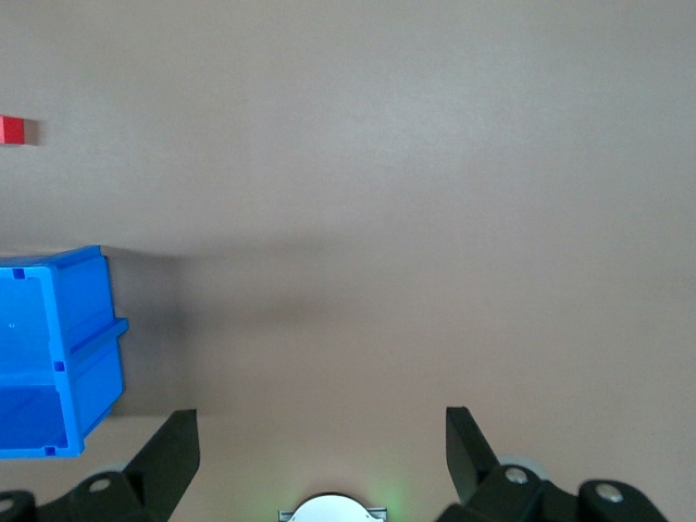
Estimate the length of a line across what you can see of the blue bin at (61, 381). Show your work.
True size: about 25.6 cm
Edges: (64, 252), (64, 456)
Size in pixels = 456 - 252 = 204 px
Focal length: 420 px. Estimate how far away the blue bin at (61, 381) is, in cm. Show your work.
Distance = focal length * true size / size in pixels = 420 * 25.6 / 204 = 52.7 cm
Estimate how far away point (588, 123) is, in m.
0.591
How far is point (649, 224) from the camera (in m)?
0.621
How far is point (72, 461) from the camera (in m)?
0.700
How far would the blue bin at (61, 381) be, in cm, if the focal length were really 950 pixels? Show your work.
Distance = focal length * true size / size in pixels = 950 * 25.6 / 204 = 119.2 cm
